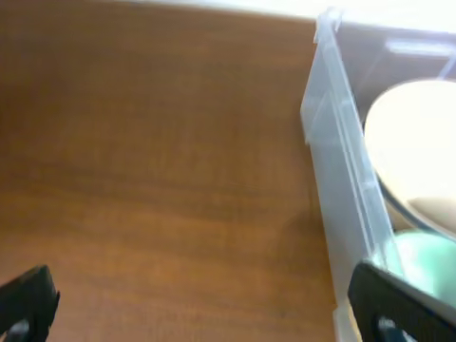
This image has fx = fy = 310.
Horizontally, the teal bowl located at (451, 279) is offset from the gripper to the right.
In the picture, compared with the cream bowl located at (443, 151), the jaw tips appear lower.
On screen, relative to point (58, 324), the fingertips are higher.
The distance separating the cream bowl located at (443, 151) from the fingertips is 39.8cm.
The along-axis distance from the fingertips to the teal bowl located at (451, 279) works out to 12.3cm.
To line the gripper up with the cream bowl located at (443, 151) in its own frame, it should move 28.4cm right and 6.7cm down.
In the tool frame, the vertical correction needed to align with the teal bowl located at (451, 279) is 12.5cm down.
